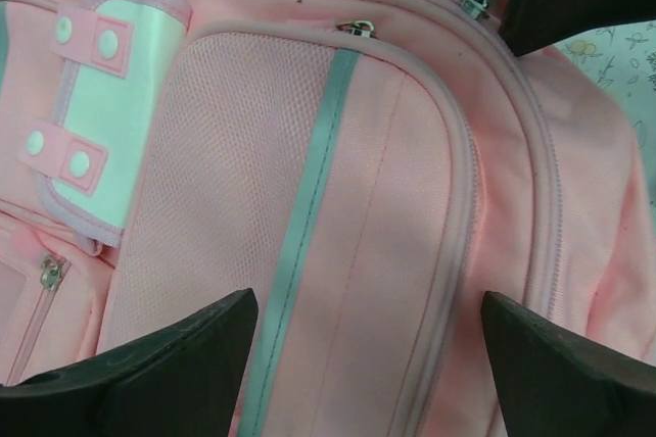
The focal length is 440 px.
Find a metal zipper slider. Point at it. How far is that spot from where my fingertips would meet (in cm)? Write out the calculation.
Where the fingertips would meet: at (362, 302), depth: about 14.9 cm
Metal zipper slider: at (52, 266), depth: about 22.0 cm
Forward = object depth - fingertip depth = 22.0 - 14.9 = 7.1 cm
Right of the fingertips: about -15.8 cm
Down from the fingertips: about -0.8 cm
Total distance = sqrt(forward^2 + right^2 + down^2) = sqrt(7.1^2 + (-15.8)^2 + (-0.8)^2) = 17.3 cm
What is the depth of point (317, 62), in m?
0.156
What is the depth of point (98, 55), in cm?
21.0
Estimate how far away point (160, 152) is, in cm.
18.4
